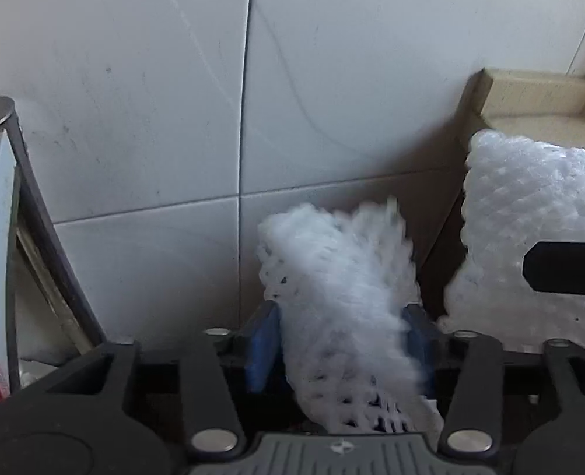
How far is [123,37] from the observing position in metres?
0.224

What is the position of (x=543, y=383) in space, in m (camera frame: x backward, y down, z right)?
(-0.077, 0.032, 0.052)

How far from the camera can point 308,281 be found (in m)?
0.131

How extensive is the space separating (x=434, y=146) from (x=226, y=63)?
20.7 cm

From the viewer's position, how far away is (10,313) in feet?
0.545

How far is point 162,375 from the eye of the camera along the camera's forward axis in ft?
0.297

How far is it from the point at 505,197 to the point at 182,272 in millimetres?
311

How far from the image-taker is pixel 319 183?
14.44 inches

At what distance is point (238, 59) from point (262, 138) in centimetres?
6.9

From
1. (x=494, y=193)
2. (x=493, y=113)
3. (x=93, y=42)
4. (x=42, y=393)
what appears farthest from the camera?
(x=493, y=113)

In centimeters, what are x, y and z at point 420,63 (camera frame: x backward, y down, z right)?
(-30.0, -13.1, 9.5)

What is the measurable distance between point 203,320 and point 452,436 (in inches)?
16.94

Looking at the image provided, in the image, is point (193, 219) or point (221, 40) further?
point (193, 219)

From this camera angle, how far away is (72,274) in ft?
1.107

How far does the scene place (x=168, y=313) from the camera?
1.443 feet

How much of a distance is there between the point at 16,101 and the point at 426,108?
30.8 cm

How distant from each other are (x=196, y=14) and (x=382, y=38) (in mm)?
129

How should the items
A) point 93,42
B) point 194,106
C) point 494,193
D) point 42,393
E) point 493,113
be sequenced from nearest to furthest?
point 42,393
point 494,193
point 93,42
point 194,106
point 493,113

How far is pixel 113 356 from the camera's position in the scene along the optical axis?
89 mm

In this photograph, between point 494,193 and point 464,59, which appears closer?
point 494,193

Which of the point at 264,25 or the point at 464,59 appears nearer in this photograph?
the point at 264,25

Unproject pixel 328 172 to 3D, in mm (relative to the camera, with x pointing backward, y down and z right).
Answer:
(-360, -54, 30)

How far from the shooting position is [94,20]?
20.9cm
